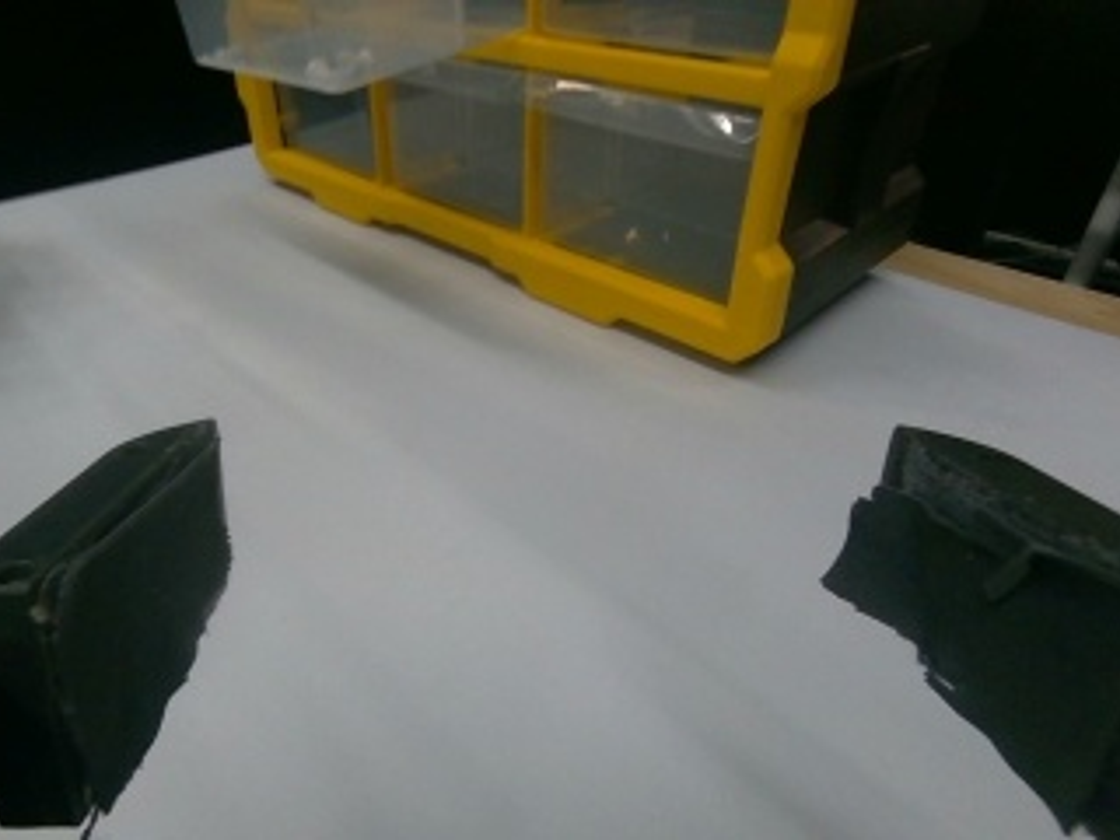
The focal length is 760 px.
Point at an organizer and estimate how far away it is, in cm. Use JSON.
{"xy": [652, 148], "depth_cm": 31.5}
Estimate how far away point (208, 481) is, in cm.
8.7
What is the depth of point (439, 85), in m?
0.38
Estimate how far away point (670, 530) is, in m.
0.25
